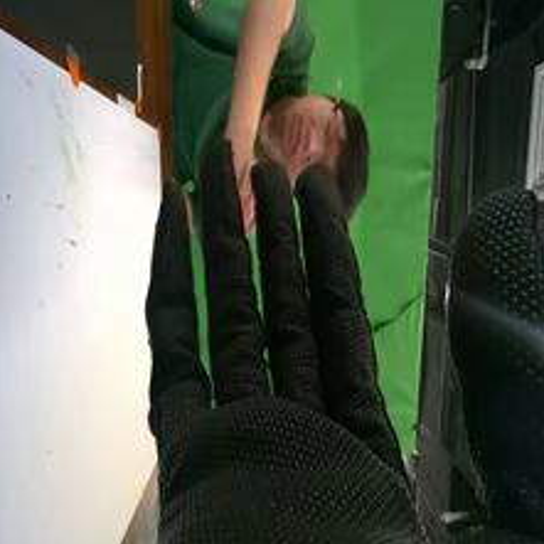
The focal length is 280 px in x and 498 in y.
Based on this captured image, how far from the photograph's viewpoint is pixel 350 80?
144.2cm

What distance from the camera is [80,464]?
10.42 inches

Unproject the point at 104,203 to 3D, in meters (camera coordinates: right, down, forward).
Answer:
(-0.182, -0.042, 0.302)

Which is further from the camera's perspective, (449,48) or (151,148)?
(449,48)

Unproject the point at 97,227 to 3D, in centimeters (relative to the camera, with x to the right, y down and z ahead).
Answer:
(-18.3, -2.6, 29.0)

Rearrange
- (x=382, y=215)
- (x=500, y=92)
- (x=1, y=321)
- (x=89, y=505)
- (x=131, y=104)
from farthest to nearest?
1. (x=500, y=92)
2. (x=382, y=215)
3. (x=131, y=104)
4. (x=89, y=505)
5. (x=1, y=321)

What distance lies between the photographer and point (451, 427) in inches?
114.56

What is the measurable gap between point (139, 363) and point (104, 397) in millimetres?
80

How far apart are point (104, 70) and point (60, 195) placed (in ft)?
0.35

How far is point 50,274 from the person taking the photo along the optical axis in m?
0.23

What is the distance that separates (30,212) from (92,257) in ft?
0.25

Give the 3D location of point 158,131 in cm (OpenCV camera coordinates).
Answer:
(-18.4, -12.8, 45.2)

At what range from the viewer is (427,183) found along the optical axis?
5.263 feet

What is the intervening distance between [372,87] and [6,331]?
5.268 ft

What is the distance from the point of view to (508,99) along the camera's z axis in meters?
2.52

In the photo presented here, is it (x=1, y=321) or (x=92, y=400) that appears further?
(x=92, y=400)

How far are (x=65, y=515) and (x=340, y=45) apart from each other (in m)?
1.49

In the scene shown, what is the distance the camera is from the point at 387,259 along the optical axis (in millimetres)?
1606

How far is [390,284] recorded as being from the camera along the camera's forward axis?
1.60 metres

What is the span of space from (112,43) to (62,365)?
0.20m

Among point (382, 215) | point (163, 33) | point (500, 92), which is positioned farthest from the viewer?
point (500, 92)

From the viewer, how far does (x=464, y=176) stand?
10.295 ft

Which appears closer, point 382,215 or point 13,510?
point 13,510
